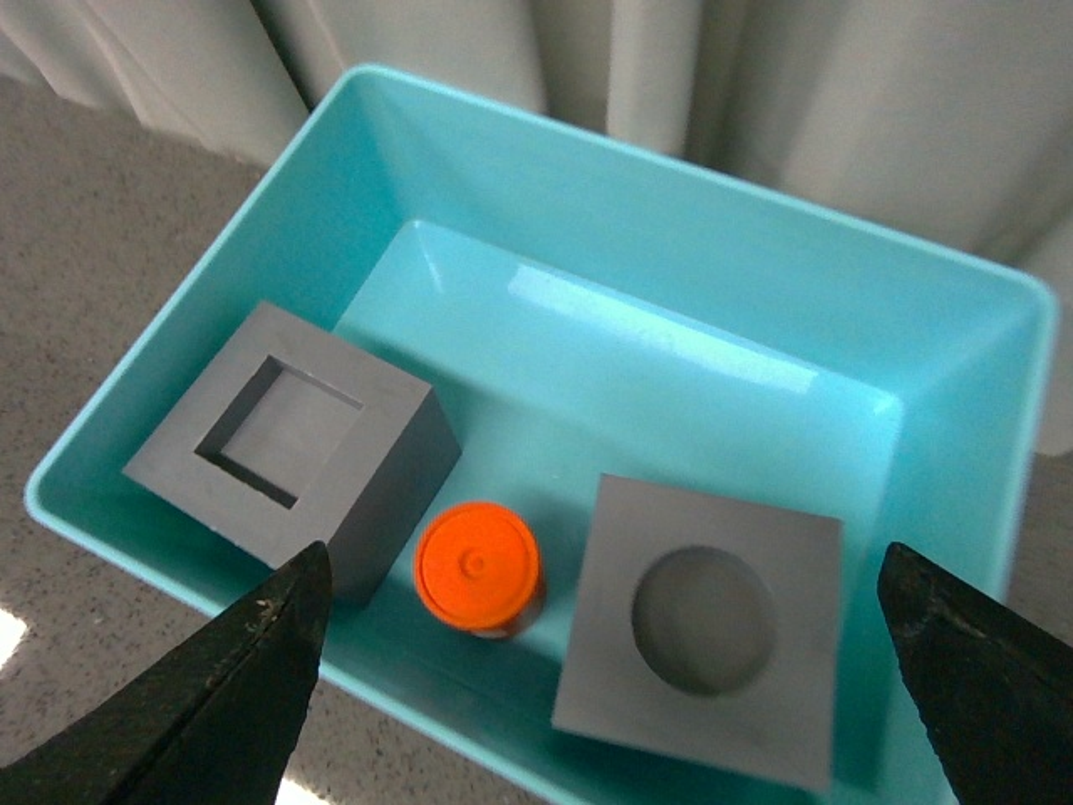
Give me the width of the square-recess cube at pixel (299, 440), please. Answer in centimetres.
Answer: I'd estimate 11.4 cm.
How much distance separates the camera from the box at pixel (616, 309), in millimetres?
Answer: I'd estimate 371 mm.
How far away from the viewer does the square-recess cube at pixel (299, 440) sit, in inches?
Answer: It's roughly 10.9 in from the lens.
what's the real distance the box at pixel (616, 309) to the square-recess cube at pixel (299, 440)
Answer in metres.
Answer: I'd say 0.184 m.
